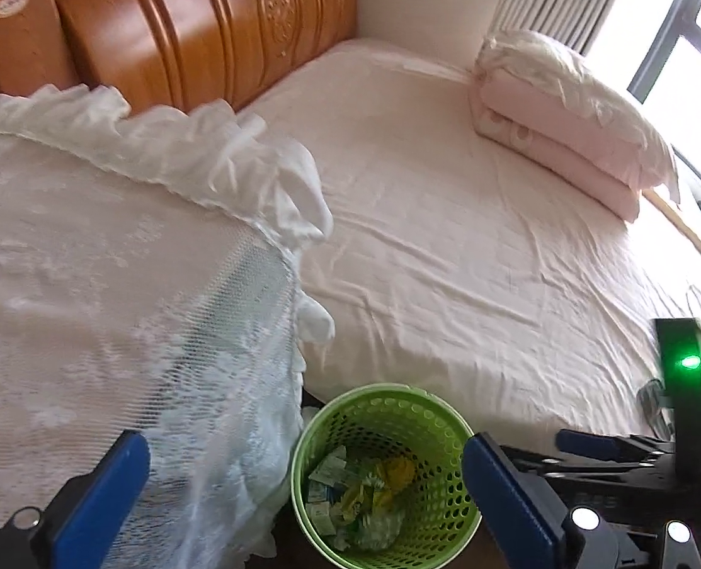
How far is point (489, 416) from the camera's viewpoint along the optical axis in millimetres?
548

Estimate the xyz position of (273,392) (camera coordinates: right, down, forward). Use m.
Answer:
(-0.064, 0.090, 0.311)

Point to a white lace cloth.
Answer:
(60, 302)

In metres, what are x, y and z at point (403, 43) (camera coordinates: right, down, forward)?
(0.259, -1.065, 1.463)

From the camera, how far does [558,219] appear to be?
92.5cm

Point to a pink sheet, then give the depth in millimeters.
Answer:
[470, 208], 843 millimeters

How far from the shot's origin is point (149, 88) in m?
0.554

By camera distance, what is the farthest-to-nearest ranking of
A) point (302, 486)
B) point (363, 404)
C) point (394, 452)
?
1. point (394, 452)
2. point (302, 486)
3. point (363, 404)

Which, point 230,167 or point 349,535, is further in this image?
point 349,535

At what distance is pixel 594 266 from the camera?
85.5cm

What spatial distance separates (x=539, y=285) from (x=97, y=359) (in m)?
0.786

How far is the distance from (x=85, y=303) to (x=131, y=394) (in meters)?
0.069

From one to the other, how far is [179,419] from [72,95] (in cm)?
37.0

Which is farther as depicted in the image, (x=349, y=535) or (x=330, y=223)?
(x=349, y=535)

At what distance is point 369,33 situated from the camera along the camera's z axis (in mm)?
1459

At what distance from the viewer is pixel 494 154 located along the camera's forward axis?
1034 millimetres

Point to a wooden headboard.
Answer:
[186,6]

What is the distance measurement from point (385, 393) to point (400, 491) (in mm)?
212

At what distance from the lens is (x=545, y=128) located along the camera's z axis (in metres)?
0.967

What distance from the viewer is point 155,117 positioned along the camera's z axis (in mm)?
290

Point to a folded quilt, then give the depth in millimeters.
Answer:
(564, 113), 897 millimeters

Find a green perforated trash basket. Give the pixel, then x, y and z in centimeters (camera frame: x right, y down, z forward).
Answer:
[444,428], at (14.1, 20.4, 52.4)
